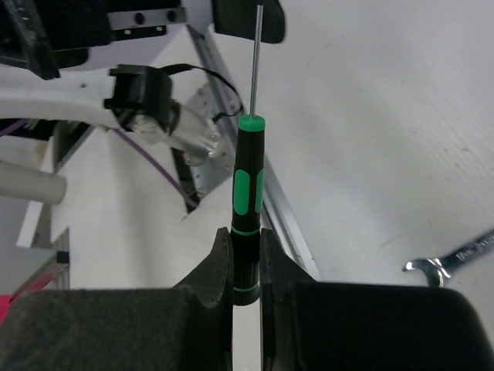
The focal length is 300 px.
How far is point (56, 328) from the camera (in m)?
0.032
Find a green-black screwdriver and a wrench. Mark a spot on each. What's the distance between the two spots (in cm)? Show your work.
Green-black screwdriver: at (249, 156), depth ≈ 11.5 cm
Wrench: at (438, 270), depth ≈ 27.1 cm
Offset across the image ≈ 19.0 cm
Depth offset = 27.1 − 11.5 = 15.6 cm
Total distance = √(offset across the image² + depth offset²) = √(19.0² + 15.6²) = 24.6 cm
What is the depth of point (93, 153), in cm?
76.9
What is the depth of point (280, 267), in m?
0.093
